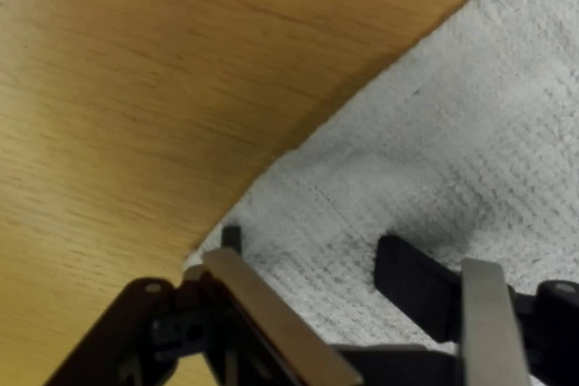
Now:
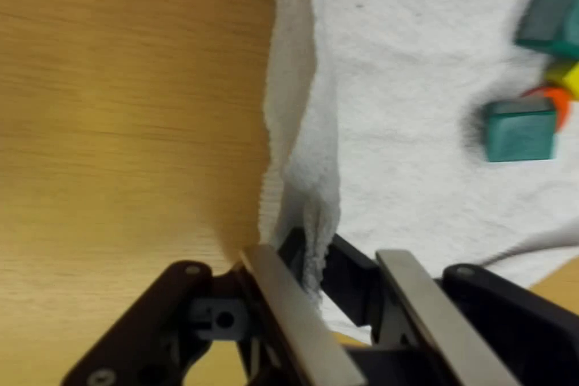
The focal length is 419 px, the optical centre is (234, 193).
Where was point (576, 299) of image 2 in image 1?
out of view
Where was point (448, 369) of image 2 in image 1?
on the gripper
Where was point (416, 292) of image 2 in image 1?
on the gripper
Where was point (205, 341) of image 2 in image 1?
on the gripper
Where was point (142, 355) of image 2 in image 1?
on the gripper
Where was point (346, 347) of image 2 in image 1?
on the gripper
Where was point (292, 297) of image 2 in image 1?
on the gripper
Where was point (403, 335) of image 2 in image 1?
on the gripper
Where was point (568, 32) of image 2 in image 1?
out of view
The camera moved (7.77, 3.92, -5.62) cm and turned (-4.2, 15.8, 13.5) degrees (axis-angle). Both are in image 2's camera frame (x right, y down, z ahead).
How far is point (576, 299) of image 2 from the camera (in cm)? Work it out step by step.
Match in image 1: out of view, so can't triangulate
Depth by eye ≈ 37.4 cm
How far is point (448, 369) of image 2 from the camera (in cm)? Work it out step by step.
Match in image 1: it moves with the camera, so can't triangulate
Depth by eye ≈ 7.9 cm
